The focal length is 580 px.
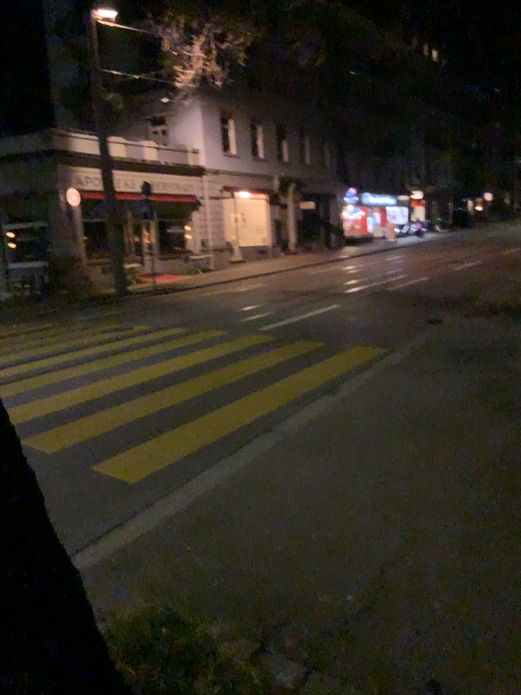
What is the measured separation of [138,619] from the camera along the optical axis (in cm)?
213

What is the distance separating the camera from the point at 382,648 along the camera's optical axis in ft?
7.05

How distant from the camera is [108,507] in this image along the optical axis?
3926 millimetres

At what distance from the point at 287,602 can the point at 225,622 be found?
11.7 inches

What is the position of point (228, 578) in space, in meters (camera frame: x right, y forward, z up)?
(-0.15, 2.71, -1.11)

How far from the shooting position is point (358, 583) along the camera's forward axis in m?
2.60

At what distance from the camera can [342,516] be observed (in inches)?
133

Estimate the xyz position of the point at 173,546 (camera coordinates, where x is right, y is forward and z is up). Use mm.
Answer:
(-455, 3082, -1092)

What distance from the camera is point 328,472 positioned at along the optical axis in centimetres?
407

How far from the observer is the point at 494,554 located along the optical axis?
110 inches

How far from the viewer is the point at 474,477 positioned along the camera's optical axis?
370 centimetres

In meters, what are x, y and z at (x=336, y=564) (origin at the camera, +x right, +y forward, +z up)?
(0.37, 2.82, -1.09)

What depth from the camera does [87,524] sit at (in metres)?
3.70

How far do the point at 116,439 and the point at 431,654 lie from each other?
3.43 metres

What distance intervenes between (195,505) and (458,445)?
1993 mm
